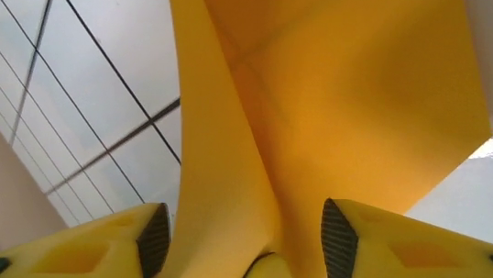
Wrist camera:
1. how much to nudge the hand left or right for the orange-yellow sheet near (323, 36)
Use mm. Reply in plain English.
24 mm to the right, more or less.
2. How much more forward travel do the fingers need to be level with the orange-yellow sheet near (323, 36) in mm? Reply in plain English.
38 mm.
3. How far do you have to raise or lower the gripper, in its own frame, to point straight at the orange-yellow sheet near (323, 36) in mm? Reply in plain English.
Around 36 mm up, I think.
